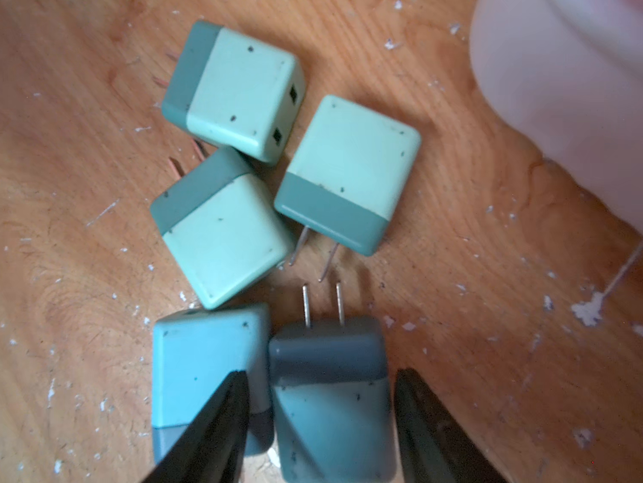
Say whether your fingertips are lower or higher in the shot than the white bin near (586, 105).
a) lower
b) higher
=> a
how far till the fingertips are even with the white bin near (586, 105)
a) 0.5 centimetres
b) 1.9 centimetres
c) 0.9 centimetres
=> b
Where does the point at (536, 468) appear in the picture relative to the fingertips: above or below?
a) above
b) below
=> b
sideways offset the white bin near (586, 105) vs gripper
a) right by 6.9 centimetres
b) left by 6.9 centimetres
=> a
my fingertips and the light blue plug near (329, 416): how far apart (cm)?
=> 0.8 centimetres
